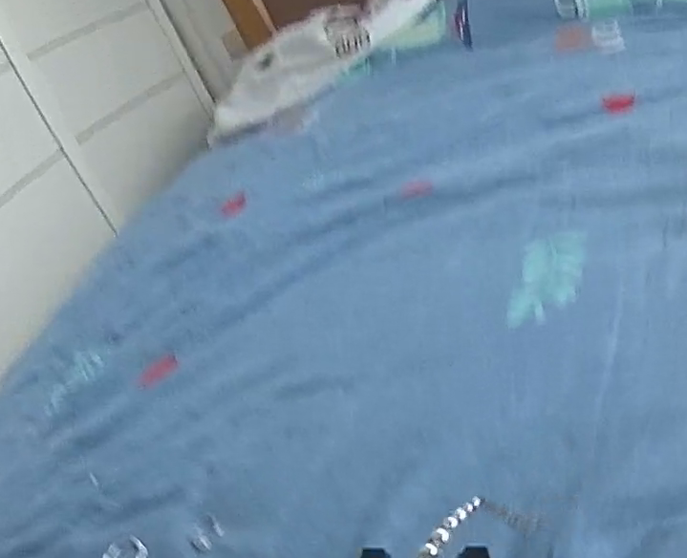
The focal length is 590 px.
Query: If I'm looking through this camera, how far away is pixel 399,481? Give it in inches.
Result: about 11.5 inches
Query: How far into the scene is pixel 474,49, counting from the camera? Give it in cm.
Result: about 106.7 centimeters
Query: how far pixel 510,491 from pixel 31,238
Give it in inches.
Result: about 54.6 inches
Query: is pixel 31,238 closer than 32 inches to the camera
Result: nope
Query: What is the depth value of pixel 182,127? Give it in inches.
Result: about 73.4 inches
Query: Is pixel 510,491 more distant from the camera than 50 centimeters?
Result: nope
